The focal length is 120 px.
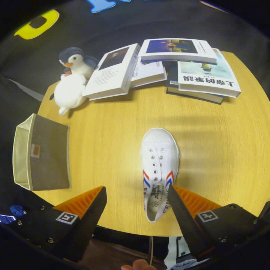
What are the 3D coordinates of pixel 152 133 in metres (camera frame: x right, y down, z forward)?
(0.041, -0.004, 0.288)

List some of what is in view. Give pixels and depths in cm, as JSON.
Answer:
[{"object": "white canvas shoe", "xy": [160, 166], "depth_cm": 25.1}, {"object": "plush penguin", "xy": [73, 76], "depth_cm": 37.8}, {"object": "round wooden table", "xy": [224, 150], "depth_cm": 26.0}]

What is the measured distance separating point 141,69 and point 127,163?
13.22 inches

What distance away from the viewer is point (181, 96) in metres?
0.339

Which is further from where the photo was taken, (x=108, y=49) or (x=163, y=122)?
(x=108, y=49)

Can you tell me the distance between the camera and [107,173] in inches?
13.66

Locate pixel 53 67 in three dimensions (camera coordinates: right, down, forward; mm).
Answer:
(-547, -526, 567)

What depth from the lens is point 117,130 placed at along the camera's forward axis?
37.3 cm

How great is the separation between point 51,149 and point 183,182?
0.420 m

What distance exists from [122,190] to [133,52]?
517 millimetres

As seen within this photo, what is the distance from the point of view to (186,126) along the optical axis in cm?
31.2

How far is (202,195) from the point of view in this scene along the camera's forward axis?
0.808ft

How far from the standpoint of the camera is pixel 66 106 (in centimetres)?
41.9

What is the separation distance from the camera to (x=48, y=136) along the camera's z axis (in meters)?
0.342

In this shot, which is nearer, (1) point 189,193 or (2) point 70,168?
(1) point 189,193

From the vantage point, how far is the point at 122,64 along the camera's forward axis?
33.9 centimetres

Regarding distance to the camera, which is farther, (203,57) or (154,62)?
(154,62)

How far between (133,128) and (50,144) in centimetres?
28.7
